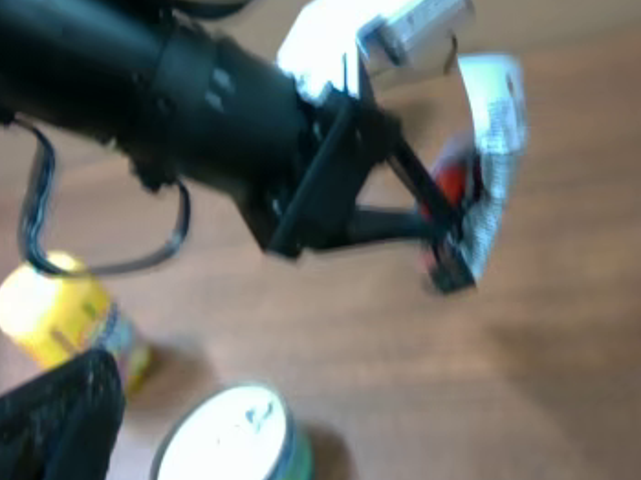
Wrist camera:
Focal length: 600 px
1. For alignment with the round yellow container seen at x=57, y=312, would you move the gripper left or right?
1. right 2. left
2. left
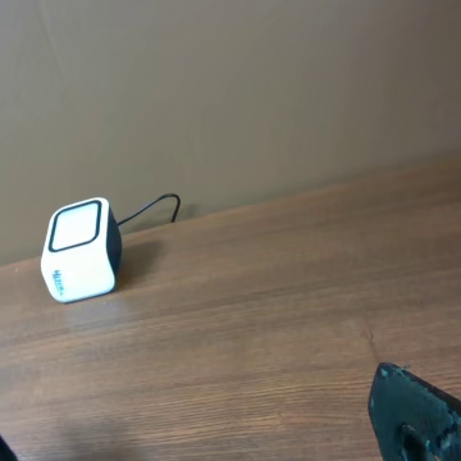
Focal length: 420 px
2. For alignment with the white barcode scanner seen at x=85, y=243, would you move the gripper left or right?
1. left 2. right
1. left
